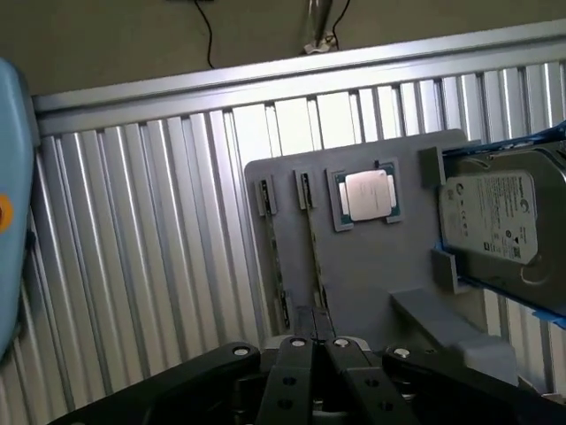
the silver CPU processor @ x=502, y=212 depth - 23.3 cm
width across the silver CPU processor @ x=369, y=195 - 4.9 cm
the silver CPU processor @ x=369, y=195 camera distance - 31.0 cm
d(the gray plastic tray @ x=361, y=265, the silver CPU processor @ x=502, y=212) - 13.0 cm
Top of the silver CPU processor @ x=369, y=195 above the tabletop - 2.0 cm
